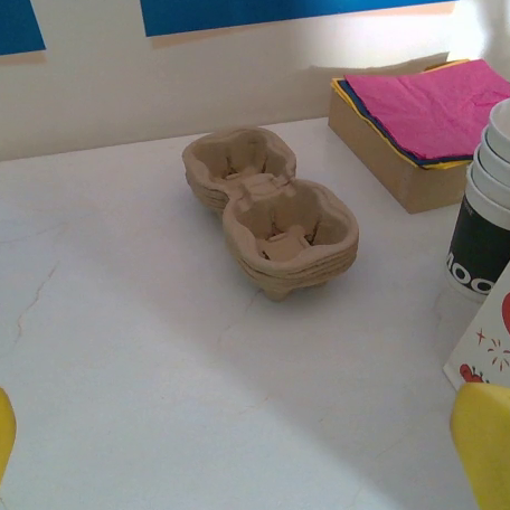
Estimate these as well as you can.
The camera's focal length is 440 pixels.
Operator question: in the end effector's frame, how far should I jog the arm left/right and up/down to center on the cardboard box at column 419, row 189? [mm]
In the gripper frame, pointing the fingers straight at the cardboard box at column 419, row 189 calls for a shift of 199 mm right and 73 mm down.
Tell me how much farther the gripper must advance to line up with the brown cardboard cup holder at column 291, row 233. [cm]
31.5 cm forward.
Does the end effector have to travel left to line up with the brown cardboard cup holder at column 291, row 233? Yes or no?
No.
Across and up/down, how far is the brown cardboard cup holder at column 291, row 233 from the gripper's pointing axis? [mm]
Move the gripper 61 mm right and 100 mm down.
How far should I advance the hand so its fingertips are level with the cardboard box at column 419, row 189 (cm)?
Roughly 36.5 cm.
